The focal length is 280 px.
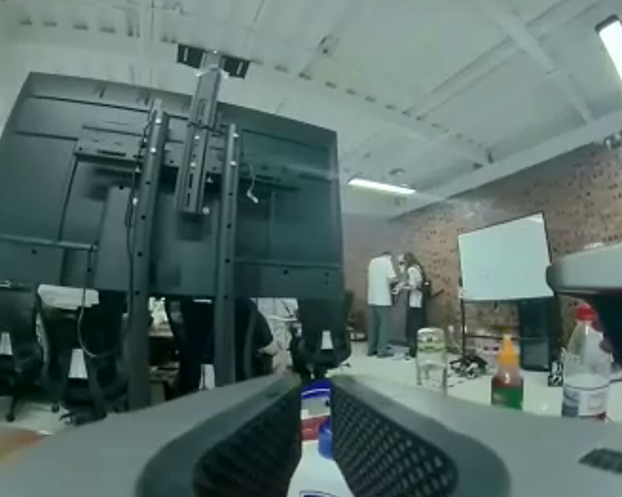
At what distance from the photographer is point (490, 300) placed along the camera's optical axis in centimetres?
324.6

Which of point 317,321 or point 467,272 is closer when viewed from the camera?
point 317,321

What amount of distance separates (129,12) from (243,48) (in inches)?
38.94

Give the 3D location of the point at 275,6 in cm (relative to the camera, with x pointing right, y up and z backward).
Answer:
(-27.0, 180.6, -172.9)

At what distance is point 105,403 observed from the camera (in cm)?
133.7

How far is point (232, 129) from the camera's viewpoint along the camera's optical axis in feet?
2.722

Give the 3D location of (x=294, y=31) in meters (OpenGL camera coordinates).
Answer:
(-0.137, 1.767, -1.972)

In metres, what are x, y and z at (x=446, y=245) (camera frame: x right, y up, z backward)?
(2.266, 0.031, -4.525)

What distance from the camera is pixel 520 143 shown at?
11.848 ft

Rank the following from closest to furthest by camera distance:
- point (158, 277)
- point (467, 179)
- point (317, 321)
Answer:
point (158, 277) < point (317, 321) < point (467, 179)

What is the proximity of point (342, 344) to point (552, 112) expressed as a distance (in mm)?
3823

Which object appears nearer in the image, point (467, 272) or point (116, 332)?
point (116, 332)

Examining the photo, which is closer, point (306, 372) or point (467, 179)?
point (306, 372)

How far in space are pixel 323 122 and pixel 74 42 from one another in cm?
268.0

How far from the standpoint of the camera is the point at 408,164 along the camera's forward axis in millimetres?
4434

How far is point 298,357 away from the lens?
9.302 ft

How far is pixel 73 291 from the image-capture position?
4.244ft

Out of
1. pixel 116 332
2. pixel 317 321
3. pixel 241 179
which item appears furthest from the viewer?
pixel 317 321

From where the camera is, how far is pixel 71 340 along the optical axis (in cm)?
133.0

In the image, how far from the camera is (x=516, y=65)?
2129 millimetres

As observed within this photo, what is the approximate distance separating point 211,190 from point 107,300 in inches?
45.52

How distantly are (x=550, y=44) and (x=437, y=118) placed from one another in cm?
156.4

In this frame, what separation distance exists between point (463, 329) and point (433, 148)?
264.0cm
